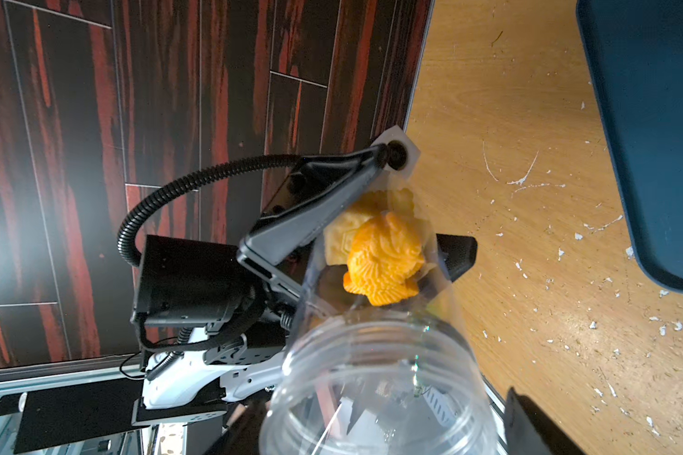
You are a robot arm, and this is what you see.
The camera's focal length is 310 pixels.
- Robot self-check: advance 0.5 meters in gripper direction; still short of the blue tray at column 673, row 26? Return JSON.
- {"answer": false}
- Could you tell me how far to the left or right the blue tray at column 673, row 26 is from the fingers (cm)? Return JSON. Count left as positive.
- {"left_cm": -24.4}
